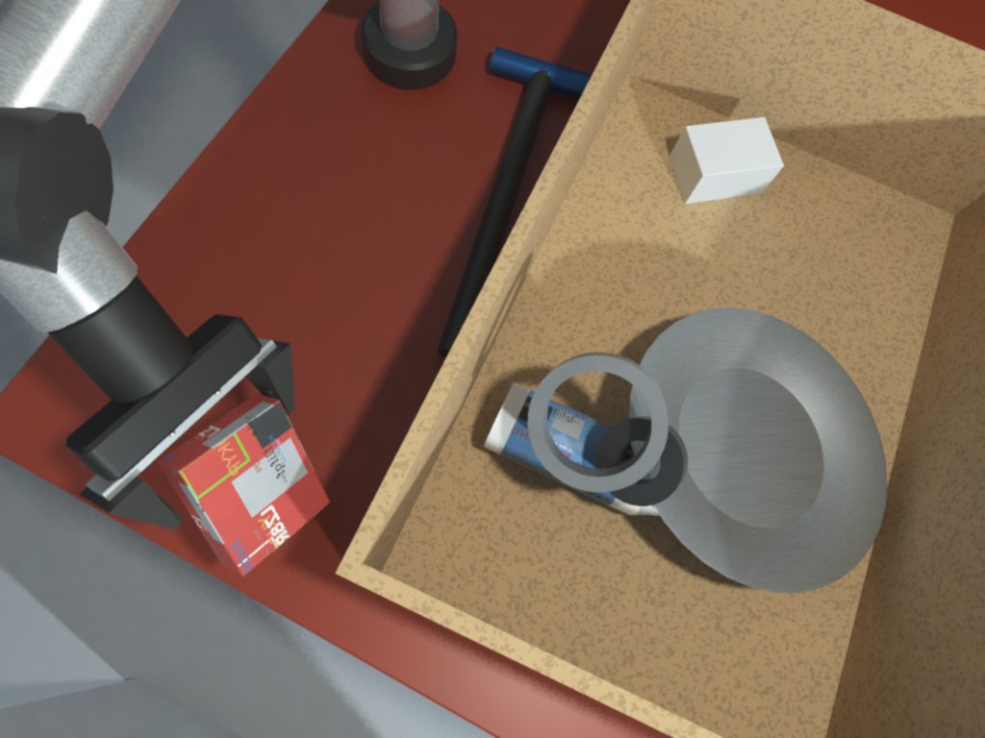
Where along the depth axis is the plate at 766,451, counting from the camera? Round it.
24in
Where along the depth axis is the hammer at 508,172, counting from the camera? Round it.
27in
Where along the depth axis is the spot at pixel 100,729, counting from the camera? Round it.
39in
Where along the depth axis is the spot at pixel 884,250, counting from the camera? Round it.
28in
